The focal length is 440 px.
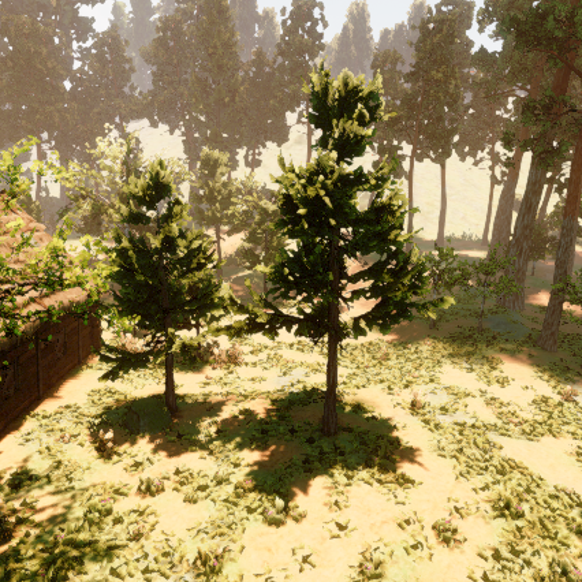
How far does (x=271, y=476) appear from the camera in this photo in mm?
13042

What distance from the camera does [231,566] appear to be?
10.1 metres

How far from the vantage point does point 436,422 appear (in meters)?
15.6

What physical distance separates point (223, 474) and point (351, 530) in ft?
13.4

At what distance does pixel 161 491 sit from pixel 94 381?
898 cm

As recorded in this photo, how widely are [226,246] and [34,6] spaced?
189ft

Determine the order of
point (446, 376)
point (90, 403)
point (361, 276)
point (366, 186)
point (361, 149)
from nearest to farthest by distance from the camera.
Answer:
point (366, 186)
point (361, 149)
point (361, 276)
point (90, 403)
point (446, 376)

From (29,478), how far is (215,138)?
55.6 m

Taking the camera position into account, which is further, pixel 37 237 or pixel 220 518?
pixel 37 237

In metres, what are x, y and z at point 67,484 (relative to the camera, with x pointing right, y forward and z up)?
(-6.33, 12.85, -5.49)

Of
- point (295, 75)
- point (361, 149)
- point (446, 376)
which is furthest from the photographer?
point (295, 75)

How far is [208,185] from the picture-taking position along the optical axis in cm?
4892

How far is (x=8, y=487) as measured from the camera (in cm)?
1256

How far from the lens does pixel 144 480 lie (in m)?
12.7

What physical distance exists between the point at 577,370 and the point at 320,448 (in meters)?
15.8

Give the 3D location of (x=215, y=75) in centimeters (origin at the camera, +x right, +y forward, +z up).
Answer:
(-1064, 6192, 3063)

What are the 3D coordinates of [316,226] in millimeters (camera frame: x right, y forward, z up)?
(734, 12184, 1827)

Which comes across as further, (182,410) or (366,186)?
(182,410)

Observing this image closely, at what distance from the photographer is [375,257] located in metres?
46.8

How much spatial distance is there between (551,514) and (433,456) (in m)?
3.37

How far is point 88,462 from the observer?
13.8 meters

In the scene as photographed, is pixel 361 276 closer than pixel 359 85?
No

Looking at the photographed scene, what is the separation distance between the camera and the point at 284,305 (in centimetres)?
3715
